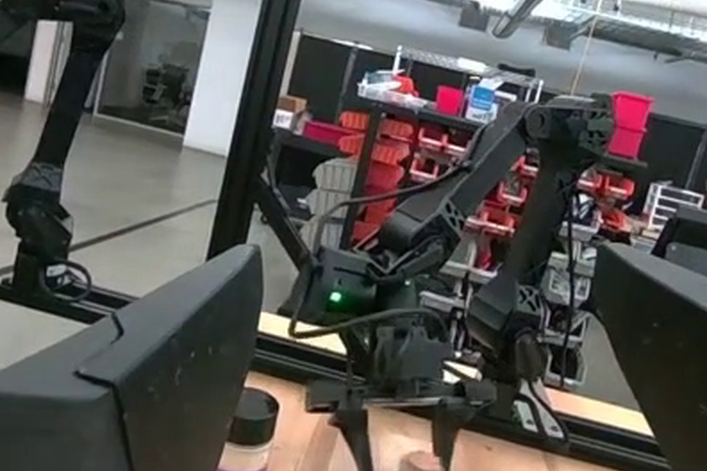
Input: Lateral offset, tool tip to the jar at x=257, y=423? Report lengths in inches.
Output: Looks like 3.6 in to the left.
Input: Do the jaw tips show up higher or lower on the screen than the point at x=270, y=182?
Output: The jaw tips are lower in the photo.
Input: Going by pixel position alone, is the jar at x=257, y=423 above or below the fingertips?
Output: The jar at x=257, y=423 appears below the fingertips in the frame.
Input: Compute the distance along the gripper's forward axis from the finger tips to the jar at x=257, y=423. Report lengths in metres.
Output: About 0.227 m.
